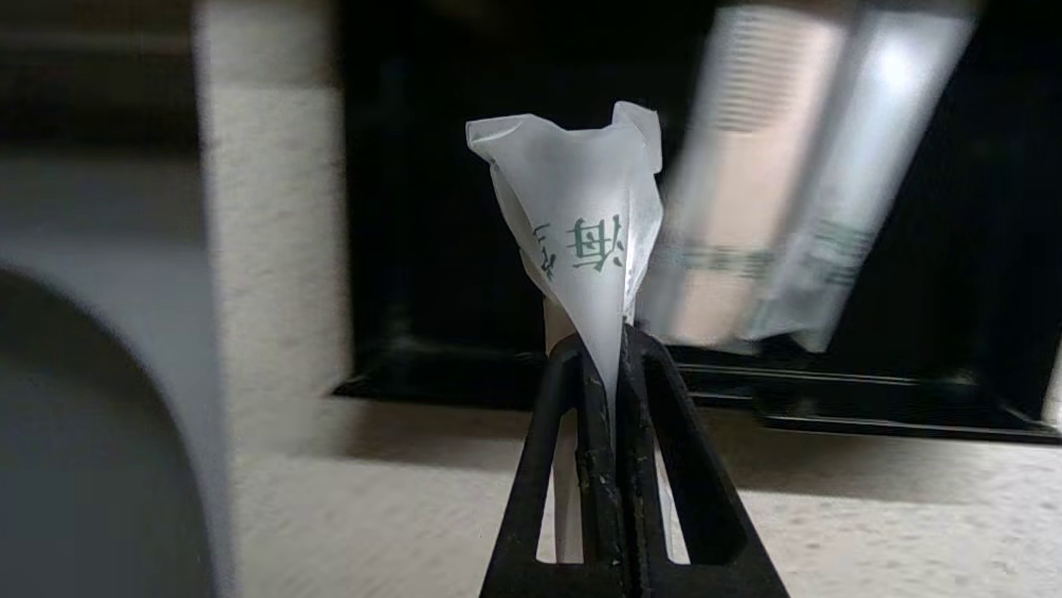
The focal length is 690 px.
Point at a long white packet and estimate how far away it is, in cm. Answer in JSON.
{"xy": [909, 39], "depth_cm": 18.2}
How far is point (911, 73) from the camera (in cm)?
18.6
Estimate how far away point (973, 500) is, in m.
0.25
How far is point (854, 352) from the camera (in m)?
0.23
